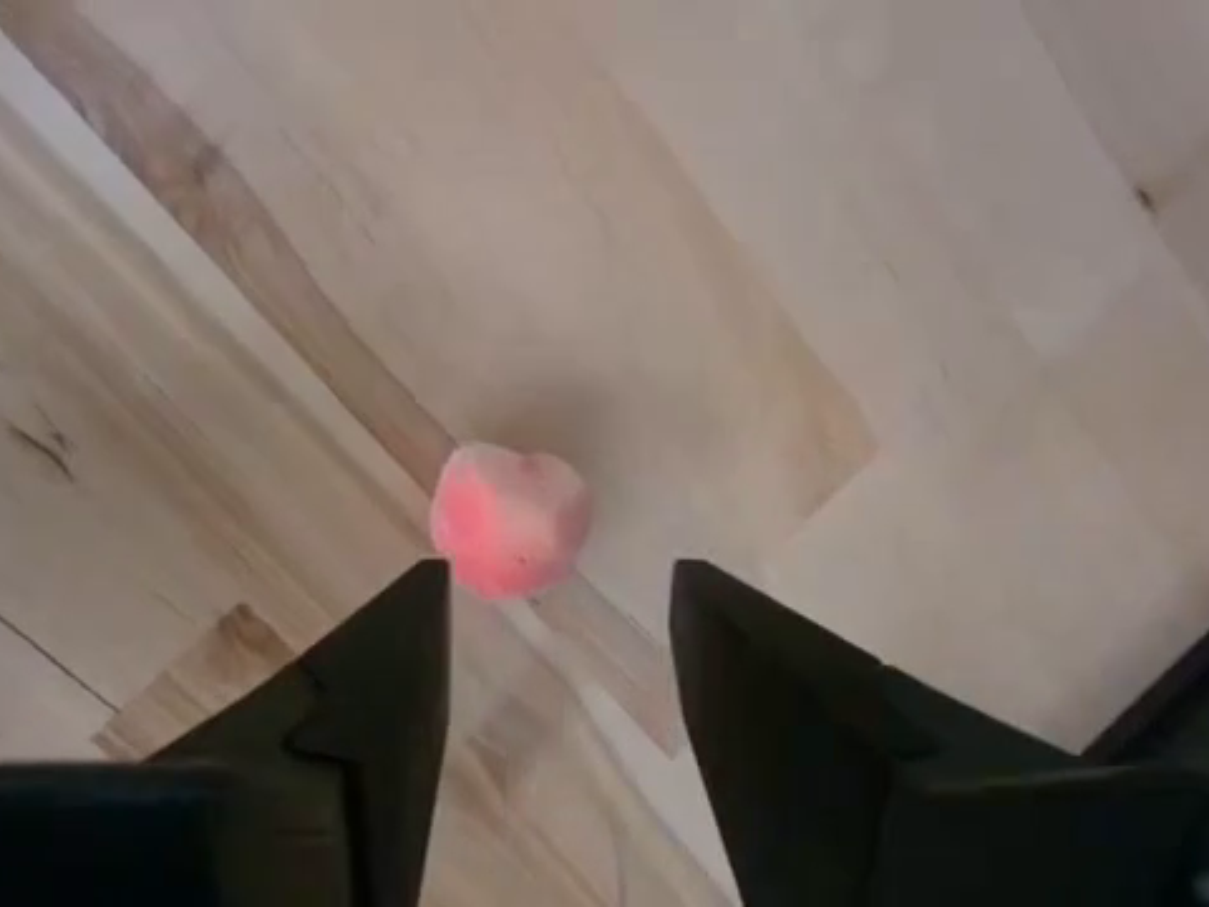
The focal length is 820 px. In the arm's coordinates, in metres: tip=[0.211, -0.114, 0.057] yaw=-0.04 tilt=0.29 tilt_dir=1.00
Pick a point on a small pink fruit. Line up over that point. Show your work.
Small pink fruit: pixel (510, 512)
Going straight down, the gripper lands at: (521, 538)
Error right in the image ≈ -0.002 m
Error up in the image ≈ 0.005 m
Image right, in the arm's axes = (cos(yaw), sin(yaw)) = (cos(-0.04), sin(-0.04)) = (0.999, -0.040)
Image up, in the arm's axes = (-sin(yaw), cos(yaw)) = (0.040, 0.999)
Move = error right * image right + error up * image up = -0.002 * (0.999, -0.040) + 0.005 * (0.040, 0.999) = (-0.002, 0.005) m
Target = tip + move = (0.211, -0.114) + (-0.002, 0.005) = (0.209, -0.109) m
Length of the move = sqrt((-0.002)^2 + 0.005^2) = 0.005 m
Lined up to begin with (within 0.02 m)? 0.005 < 0.02, so yes
